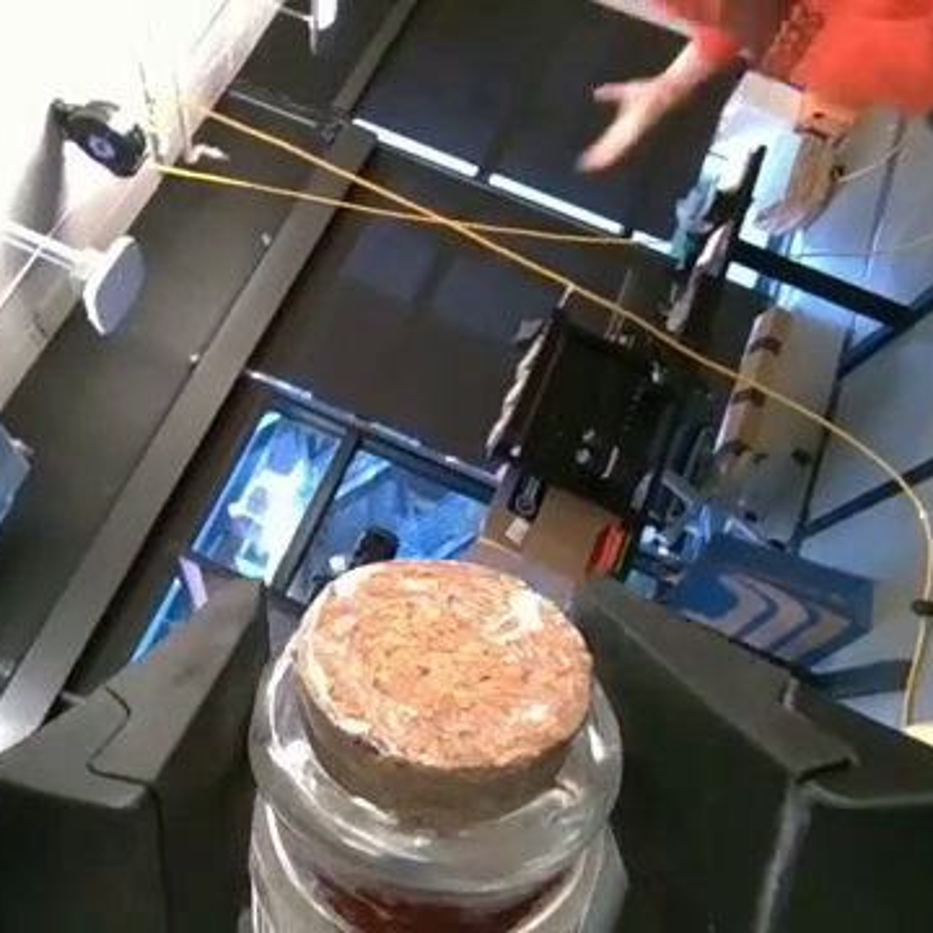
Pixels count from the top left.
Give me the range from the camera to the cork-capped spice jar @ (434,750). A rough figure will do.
82 mm
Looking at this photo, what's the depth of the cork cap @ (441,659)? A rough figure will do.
91 mm
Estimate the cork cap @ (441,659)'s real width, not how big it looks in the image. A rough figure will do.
30 mm
